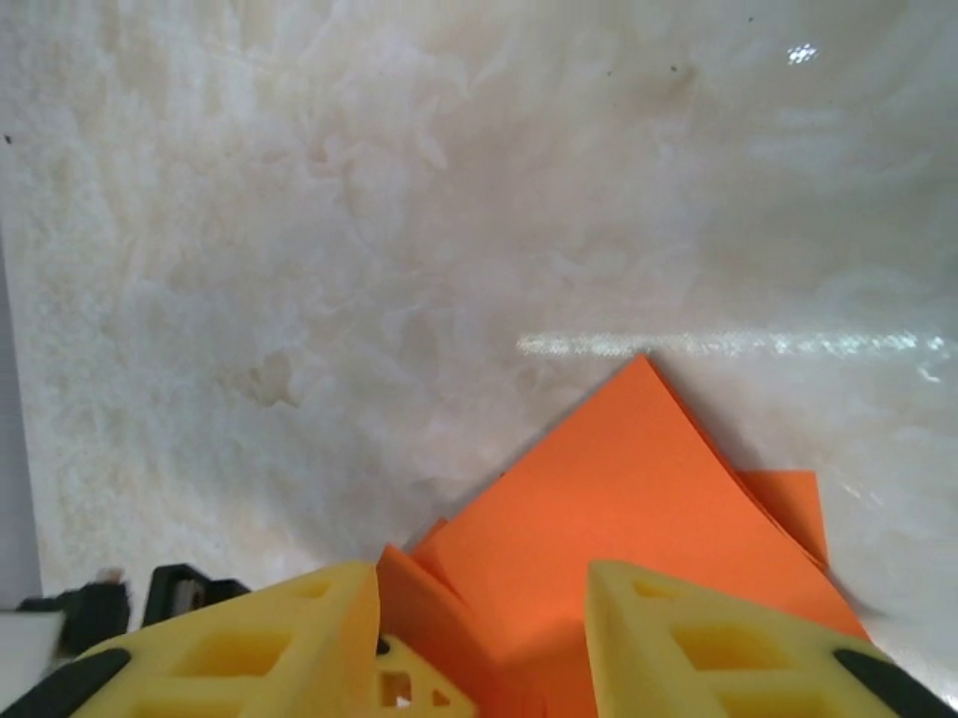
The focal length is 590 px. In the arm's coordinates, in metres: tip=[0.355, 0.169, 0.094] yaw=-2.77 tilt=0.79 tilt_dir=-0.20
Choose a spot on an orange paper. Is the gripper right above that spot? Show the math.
Orange paper: at (626, 485)
Going straight down, the gripper lands at: (682, 484)
Offset right in the image ≈ -0.016 m
Offset up in the image ≈ -0.003 m
Image right, in the arm's axes = (cos(yaw), sin(yaw)) = (cos(-2.77), sin(-2.77)) = (-0.932, -0.363)
Image up, in the arm's axes = (-sin(yaw), cos(yaw)) = (0.363, -0.932)
Move = offset right · image right + offset up · image up = -0.016 · (-0.932, -0.363) + (-0.003) · (0.363, -0.932) = (0.014, 0.009) m
Target = tip + move = (0.355, 0.169) + (0.014, 0.009) = (0.369, 0.178) m
Length of the move = √(0.014² + 0.009²) = 0.017 m
Lined up (within 0.02 m)? 0.017 < 0.02, so yes
